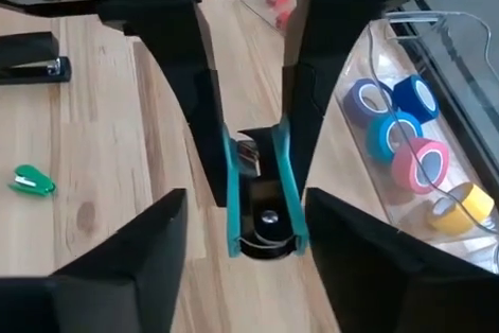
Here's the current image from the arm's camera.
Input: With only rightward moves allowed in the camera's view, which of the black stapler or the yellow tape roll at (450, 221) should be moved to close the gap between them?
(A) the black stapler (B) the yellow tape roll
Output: (A) the black stapler
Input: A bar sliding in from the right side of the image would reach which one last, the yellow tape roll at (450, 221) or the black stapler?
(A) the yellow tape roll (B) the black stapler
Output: (B) the black stapler
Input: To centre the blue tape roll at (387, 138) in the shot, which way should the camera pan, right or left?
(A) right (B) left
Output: (A) right
